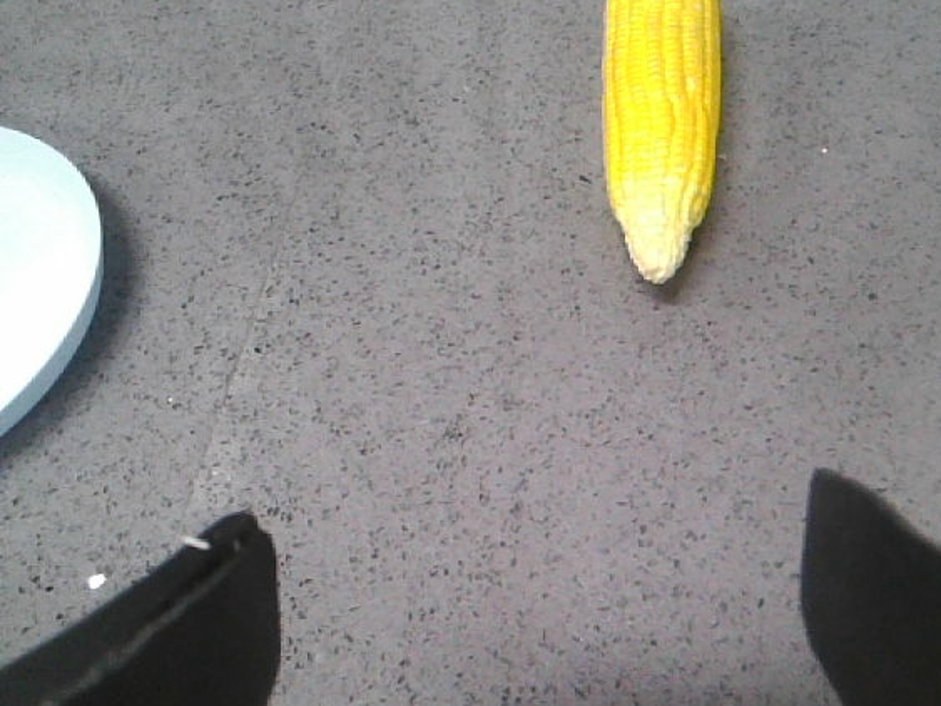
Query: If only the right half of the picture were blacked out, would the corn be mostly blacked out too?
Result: yes
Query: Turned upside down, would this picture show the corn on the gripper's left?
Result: yes
